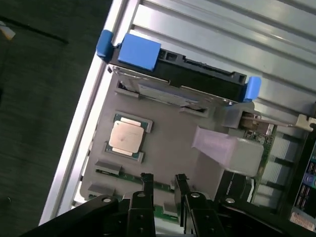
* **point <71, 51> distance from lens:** 43.2in
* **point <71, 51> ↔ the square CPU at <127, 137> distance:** 40.0in
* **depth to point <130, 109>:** 11.2in
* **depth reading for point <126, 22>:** 11.5in
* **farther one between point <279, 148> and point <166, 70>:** Point <279, 148>
